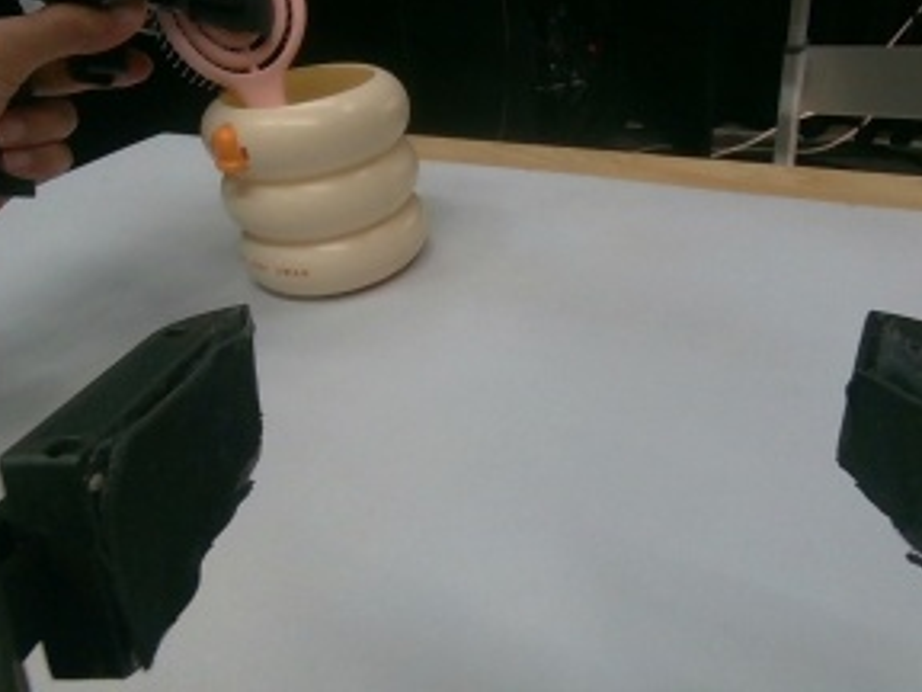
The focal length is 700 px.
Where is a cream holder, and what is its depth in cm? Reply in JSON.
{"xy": [312, 155], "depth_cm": 31.5}
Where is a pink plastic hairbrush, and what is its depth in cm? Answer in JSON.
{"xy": [241, 59], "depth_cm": 32.5}
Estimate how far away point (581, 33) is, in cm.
195.4
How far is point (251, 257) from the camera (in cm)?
35.9
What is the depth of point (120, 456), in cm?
6.2
